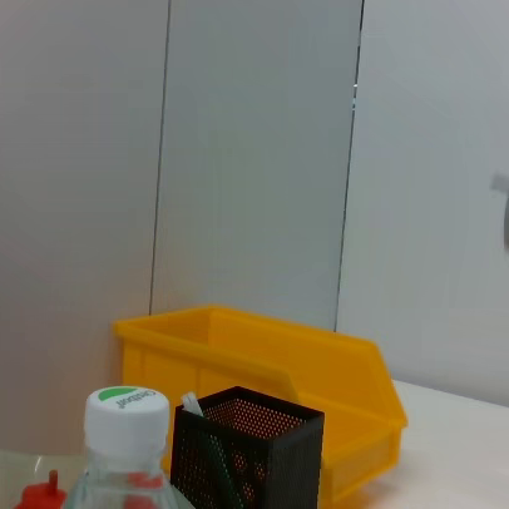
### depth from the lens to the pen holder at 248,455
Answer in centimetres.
45.2 cm

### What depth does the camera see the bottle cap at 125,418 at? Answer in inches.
11.0 in

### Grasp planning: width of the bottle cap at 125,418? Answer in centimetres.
3.1 cm

